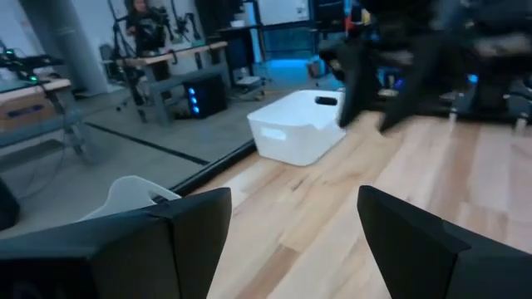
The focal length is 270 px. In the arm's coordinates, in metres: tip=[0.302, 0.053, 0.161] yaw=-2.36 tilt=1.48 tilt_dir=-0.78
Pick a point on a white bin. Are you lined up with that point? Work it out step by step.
White bin: at (296, 129)
Spot straight below the gripper: below the image
Error right in the image ≈ 0.026 m
Error up in the image ≈ 0.328 m
Image right, in the arm's axes = (cos(yaw), sin(yaw)) = (cos(-2.36), sin(-2.36)) = (-0.710, -0.704)
Image up, in the arm's axes = (-sin(yaw), cos(yaw)) = (0.704, -0.710)
Move = error right × image right + error up × image up = 0.026 × (-0.710, -0.704) + 0.328 × (0.704, -0.710) = (0.212, -0.251) m
Goal = tip + move = (0.302, 0.053) + (0.212, -0.251) = (0.514, -0.198) m
Distance to move = √(0.212² + (-0.251)²) = 0.329 m
Lined up (within 0.02 m)? 0.329 ≥ 0.02, so no
